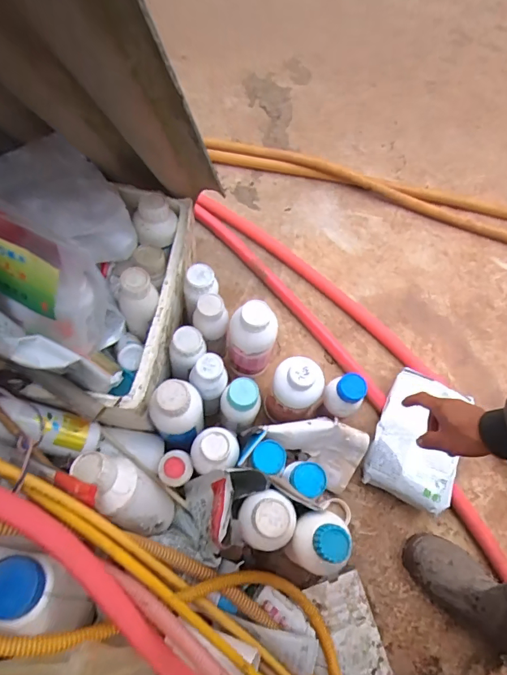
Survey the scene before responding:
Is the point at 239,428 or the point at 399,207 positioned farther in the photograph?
the point at 399,207

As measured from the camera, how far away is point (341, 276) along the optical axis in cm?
105.5

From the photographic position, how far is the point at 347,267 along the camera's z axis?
41.82 inches

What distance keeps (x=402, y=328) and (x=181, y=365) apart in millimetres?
524

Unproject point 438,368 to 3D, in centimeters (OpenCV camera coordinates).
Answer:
(41.7, 7.1, 97.3)

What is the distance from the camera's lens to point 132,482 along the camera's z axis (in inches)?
25.43

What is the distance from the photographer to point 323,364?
0.957 metres

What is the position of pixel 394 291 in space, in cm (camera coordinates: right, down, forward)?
(34.1, -11.1, 104.3)

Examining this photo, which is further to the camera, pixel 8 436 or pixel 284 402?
pixel 284 402

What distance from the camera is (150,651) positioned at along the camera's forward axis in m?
0.567

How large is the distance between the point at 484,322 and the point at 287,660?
806 mm

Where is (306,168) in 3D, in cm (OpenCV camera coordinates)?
(15.0, -47.4, 121.2)

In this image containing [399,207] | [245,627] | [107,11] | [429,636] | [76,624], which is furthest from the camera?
[399,207]

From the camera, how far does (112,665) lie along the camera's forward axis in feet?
1.765

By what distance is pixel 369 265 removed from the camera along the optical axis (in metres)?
1.075

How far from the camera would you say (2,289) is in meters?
0.591

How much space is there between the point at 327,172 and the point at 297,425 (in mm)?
774

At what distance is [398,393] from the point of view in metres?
0.873

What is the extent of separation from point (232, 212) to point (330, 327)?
392 mm

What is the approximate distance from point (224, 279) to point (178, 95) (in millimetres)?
560

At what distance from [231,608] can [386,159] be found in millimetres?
1157

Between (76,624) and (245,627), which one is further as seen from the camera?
(245,627)

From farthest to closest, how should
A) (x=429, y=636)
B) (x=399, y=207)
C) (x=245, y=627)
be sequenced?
(x=399, y=207), (x=429, y=636), (x=245, y=627)
